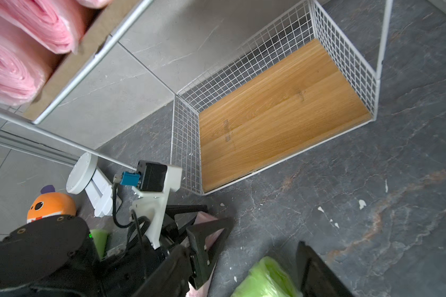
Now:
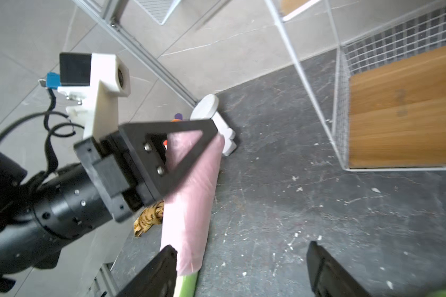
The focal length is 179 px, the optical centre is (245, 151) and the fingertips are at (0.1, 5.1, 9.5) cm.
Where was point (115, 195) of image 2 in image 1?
out of view
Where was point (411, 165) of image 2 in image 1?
[237, 177]
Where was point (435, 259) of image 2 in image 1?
[254, 244]
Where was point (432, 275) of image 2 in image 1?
[254, 257]
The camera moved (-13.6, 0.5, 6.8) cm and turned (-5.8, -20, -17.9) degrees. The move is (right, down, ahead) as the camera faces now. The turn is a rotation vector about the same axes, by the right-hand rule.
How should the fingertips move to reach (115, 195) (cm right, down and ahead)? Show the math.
Match in image 1: out of view, so can't triangulate
Depth ≈ 12.5 cm
Right of the camera ≈ -9.1 cm
Down from the camera ≈ 2.9 cm
Offset = (right, down, depth) - fingertips = (-9.1, 2.9, 12.5) - (0.1, 5.1, 9.5) = (-9.2, -2.2, 3.0) cm
Would the fingertips close on that exact spot? no
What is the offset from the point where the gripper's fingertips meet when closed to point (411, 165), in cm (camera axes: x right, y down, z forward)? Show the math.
Match in image 1: (237, 177)
Lens distortion: small
Corrected for the turn = (237, 177) rotated by (5.8, 20, 17.9) degrees = (295, 166)
Disparity in x = 295 - 411 = -116 px
Pixels from centre = 295 - 245 = 50 px
Depth = (focal length * move right - pixels from centre * move ahead) / disparity = (179 * (-13.6) - 50 * 6.8) / (-116) = (-2434.4 - 340) / (-116) = -2774.4 / (-116) = 23.9 cm
Right of the camera ≈ 22.3 cm
Down from the camera ≈ 1.8 cm
Offset = (right, down, depth) - fingertips = (22.3, 1.8, 23.9) - (0.1, 5.1, 9.5) = (22.2, -3.3, 14.4) cm
Would the fingertips close on that exact spot? no
